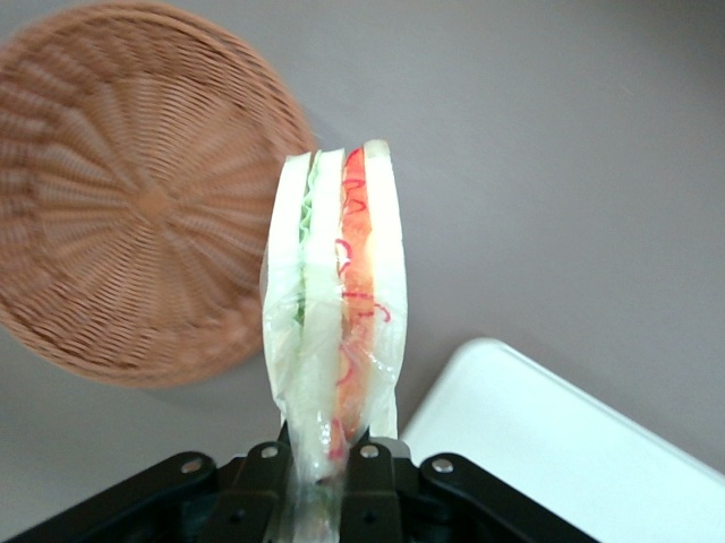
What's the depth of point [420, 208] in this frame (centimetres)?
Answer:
about 39.0 centimetres
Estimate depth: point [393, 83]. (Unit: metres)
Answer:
about 0.377 metres
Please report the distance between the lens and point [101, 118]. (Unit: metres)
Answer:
about 0.369 metres
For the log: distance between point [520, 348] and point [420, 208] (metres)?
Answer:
about 0.158 metres
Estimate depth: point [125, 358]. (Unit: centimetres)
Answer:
about 36.1 centimetres
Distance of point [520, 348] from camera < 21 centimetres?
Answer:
no
